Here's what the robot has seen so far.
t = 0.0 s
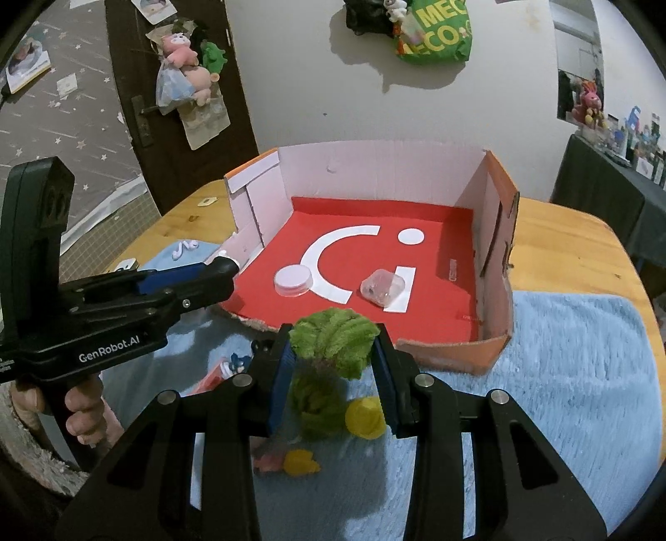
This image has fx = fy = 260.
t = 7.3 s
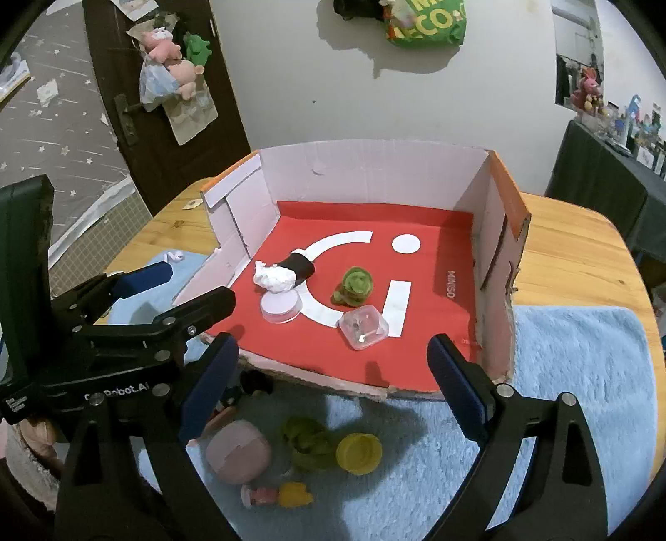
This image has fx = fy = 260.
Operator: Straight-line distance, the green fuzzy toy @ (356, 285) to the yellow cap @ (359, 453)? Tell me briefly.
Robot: Roughly 13.4 cm in a straight line.
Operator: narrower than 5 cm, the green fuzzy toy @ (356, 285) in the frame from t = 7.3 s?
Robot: Yes.
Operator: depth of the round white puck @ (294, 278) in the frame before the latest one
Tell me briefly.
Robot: Estimated at 25.7 cm.
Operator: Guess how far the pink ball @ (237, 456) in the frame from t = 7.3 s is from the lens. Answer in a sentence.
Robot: It's roughly 13.4 cm from the lens.
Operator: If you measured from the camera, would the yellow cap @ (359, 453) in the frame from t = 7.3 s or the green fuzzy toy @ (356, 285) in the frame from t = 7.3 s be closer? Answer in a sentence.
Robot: The yellow cap is nearer.
